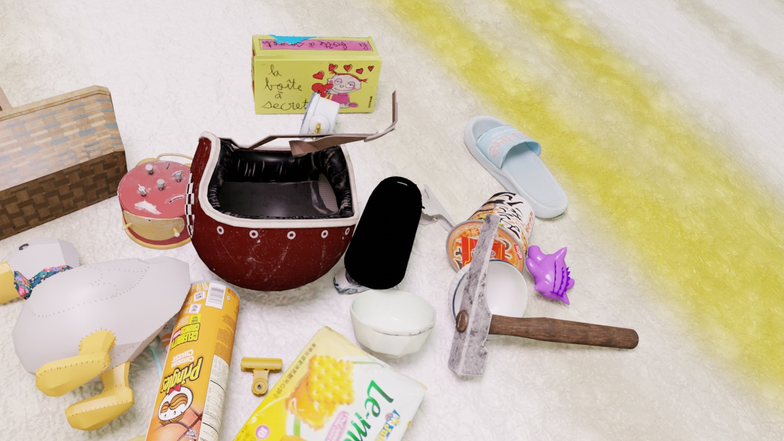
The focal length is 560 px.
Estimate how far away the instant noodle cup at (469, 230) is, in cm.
87.5
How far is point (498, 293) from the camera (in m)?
0.782
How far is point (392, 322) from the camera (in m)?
0.723
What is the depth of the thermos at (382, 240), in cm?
83.8
